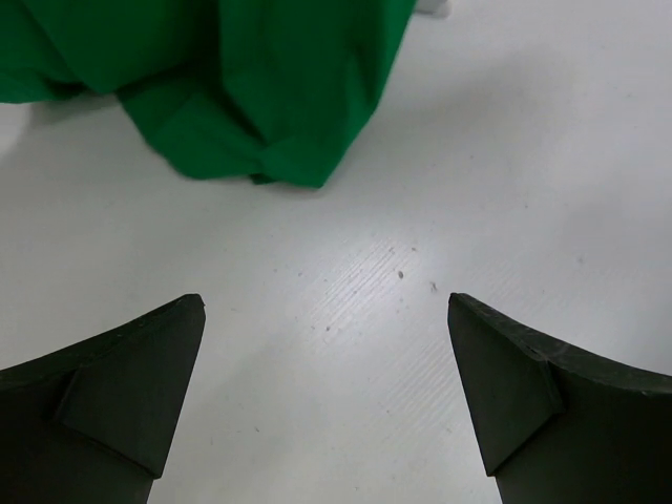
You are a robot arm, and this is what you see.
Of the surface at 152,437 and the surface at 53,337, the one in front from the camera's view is the surface at 152,437.
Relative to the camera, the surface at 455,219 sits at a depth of 34 cm.
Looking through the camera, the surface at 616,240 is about 33 cm away.
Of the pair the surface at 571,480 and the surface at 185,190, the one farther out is the surface at 185,190.
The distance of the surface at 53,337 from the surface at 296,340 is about 18 cm.
